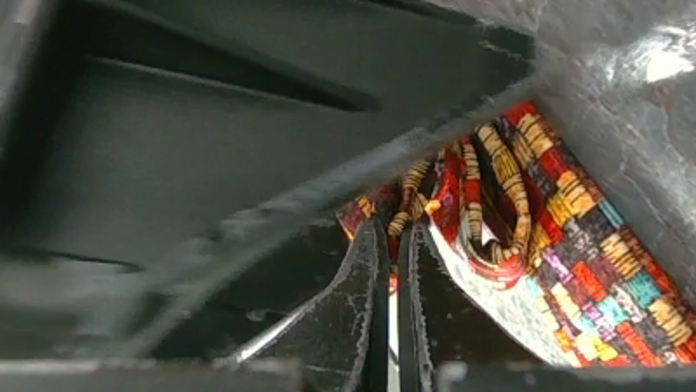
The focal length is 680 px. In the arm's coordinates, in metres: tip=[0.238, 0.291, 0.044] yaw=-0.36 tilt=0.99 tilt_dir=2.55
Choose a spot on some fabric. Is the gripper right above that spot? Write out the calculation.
Fabric: at (505, 194)
Going straight down, the gripper lands at: (472, 200)
Offset right in the picture ≈ 0.006 m
Offset up in the picture ≈ 0.003 m
Picture right, in the arm's axes = (cos(yaw), sin(yaw)) = (cos(-0.36), sin(-0.36)) = (0.936, -0.352)
Picture up, in the arm's axes = (-sin(yaw), cos(yaw)) = (0.352, 0.936)
Move = offset right · picture right + offset up · picture up = 0.006 · (0.936, -0.352) + 0.003 · (0.352, 0.936) = (0.007, 0.001) m
New position = tip + move = (0.238, 0.291) + (0.007, 0.001) = (0.245, 0.292) m
Distance to move = √(0.007² + 0.001²) = 0.007 m
Lined up (within 0.02 m)? 0.007 < 0.02, so yes
